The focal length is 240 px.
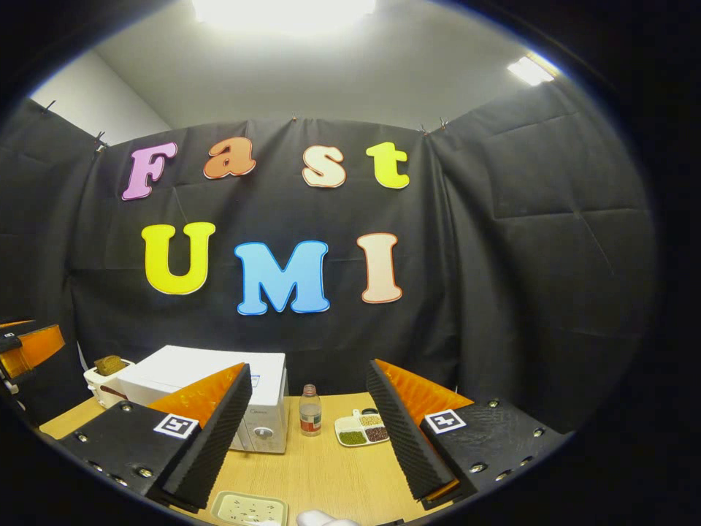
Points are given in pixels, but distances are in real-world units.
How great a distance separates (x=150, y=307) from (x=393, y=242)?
1.011 meters

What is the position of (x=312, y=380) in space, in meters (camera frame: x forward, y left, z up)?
(0.756, 0.123, -0.492)

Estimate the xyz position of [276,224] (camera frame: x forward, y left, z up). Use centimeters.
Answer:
(82.3, 27.0, 16.3)

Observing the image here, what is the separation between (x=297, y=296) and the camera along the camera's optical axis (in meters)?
0.797

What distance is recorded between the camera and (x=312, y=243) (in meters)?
0.842

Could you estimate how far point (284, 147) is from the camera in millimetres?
892

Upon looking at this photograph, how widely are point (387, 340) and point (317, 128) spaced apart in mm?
1118

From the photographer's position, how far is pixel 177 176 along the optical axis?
0.731 meters

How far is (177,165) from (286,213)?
0.590 metres

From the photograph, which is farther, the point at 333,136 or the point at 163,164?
the point at 333,136

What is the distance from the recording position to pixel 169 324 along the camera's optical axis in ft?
2.155

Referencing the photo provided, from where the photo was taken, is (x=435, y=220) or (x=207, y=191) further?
(x=435, y=220)

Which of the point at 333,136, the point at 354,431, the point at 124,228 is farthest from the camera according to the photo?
the point at 333,136

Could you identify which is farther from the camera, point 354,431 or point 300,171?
point 300,171

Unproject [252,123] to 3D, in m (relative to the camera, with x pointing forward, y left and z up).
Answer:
(0.877, 0.437, 0.791)

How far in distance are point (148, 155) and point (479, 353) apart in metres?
1.697

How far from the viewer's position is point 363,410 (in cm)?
60.9

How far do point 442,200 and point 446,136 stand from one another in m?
0.441

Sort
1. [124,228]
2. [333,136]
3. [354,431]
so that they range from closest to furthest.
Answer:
1. [354,431]
2. [124,228]
3. [333,136]

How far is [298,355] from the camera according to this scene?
762mm

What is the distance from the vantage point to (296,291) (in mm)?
801

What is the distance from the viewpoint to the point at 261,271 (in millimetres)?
782

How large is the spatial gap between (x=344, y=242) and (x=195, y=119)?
2.108m
